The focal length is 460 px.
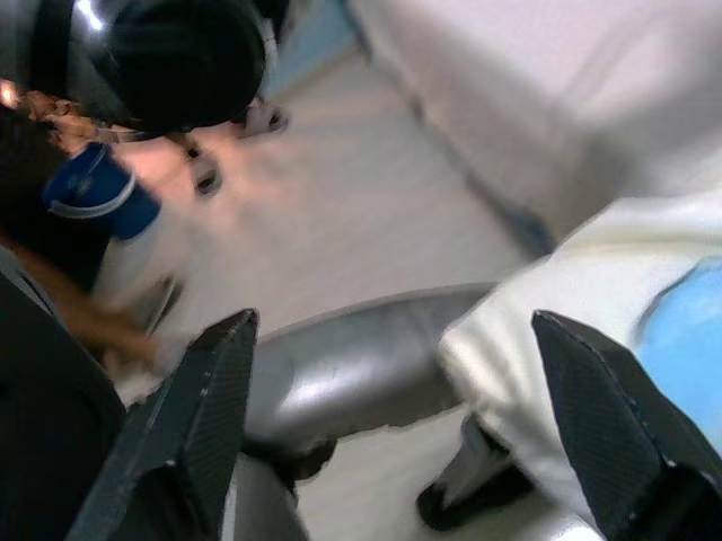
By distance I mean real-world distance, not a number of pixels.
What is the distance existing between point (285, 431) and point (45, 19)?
0.846 ft

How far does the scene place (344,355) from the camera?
0.322 meters

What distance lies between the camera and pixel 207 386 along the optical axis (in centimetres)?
7.8

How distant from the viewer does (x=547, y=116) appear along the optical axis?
1.226 ft

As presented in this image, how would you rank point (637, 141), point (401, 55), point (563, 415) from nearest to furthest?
point (563, 415) < point (637, 141) < point (401, 55)

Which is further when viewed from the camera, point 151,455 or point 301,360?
point 301,360

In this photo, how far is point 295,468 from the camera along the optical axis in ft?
1.076

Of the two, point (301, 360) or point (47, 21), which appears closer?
point (47, 21)

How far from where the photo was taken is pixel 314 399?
0.313 metres

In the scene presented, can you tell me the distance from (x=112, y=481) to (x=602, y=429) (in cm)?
8.0

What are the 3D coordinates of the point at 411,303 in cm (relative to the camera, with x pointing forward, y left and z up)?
(34.5, -3.8, -3.0)

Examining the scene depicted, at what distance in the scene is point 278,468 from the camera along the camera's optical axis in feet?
1.050

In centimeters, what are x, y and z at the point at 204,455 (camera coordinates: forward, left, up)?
(7.4, 2.5, -3.1)

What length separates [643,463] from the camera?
70 millimetres

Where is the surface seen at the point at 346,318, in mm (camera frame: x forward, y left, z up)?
(345, 10, -41)

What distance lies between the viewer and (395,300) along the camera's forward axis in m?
0.353

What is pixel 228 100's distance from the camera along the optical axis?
18.6 centimetres

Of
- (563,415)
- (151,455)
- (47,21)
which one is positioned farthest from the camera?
(47,21)

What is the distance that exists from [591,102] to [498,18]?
8.85 inches

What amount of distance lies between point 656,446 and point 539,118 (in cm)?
36.7

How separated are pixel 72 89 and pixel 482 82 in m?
0.403

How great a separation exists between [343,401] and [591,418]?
0.804ft

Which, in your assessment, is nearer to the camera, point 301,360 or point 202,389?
point 202,389
